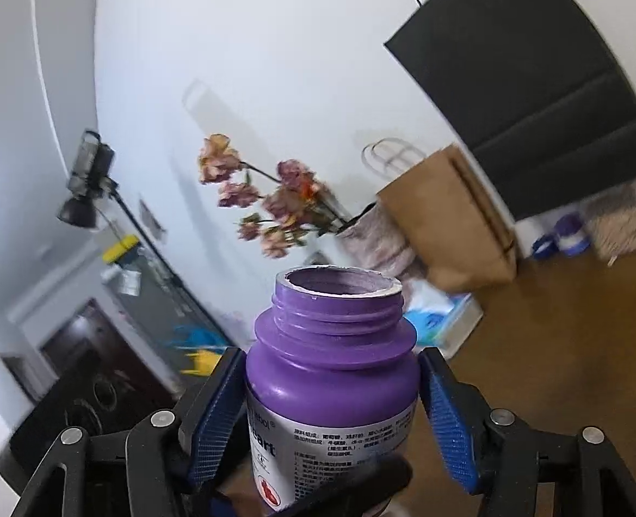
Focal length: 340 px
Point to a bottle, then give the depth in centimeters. (332, 385), 9.0 cm
